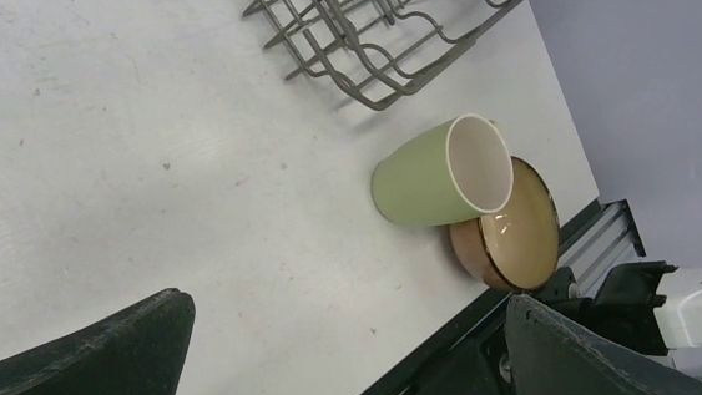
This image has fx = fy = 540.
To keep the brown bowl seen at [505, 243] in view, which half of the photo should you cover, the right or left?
left
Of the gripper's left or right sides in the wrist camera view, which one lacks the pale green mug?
left
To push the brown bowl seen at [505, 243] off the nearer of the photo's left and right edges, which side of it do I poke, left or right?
left
